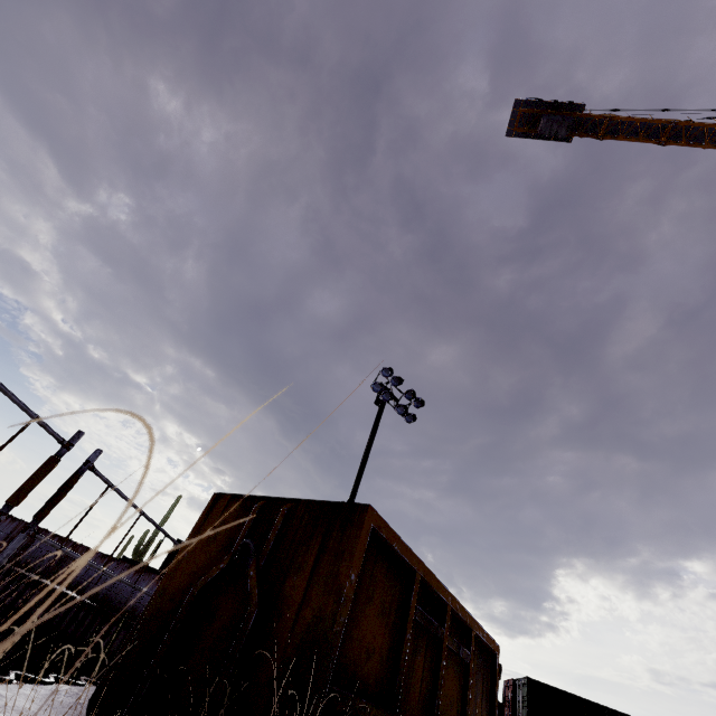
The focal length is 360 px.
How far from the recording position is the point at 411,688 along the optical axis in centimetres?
284

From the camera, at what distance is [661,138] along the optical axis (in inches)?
1362

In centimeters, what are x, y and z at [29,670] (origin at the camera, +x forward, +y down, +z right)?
(1691, 1477, -1551)

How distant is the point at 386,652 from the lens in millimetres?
2643

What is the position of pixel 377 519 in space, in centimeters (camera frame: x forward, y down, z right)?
(269, 121, 15)

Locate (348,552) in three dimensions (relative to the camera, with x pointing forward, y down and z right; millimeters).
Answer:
(2439, 1323, -65)

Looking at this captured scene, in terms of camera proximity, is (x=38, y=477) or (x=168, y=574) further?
(x=168, y=574)

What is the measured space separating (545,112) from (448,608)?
45.8 metres

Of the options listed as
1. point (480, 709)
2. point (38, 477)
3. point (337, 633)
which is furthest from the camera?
point (480, 709)

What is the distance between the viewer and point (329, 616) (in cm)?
219

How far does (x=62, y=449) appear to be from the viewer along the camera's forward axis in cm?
249

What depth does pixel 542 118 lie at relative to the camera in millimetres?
35625

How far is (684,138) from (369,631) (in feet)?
163

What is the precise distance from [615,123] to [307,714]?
48.9 m

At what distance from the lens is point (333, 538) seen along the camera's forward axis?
2.57 metres

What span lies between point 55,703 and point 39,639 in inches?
925

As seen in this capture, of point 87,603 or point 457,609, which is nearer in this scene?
point 457,609

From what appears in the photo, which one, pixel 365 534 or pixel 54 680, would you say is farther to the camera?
pixel 54 680

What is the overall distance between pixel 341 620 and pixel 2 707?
2019mm

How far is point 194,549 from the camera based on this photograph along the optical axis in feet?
10.4

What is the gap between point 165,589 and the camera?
9.85 feet

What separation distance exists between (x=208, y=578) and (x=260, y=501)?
2.21 ft

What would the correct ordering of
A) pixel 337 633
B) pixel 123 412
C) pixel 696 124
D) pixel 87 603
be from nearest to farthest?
pixel 123 412
pixel 337 633
pixel 87 603
pixel 696 124
